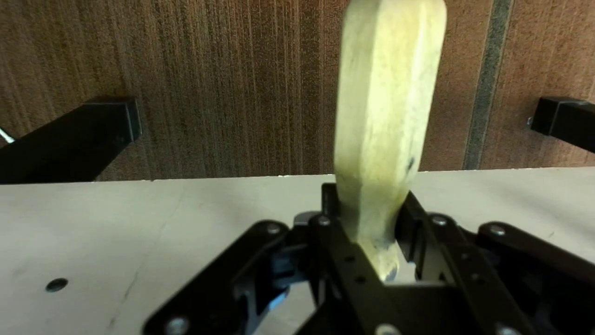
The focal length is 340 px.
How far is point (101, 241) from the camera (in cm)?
29.6
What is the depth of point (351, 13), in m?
0.111
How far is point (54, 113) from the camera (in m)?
0.916
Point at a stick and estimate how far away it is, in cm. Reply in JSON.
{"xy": [388, 117], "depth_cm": 11.5}
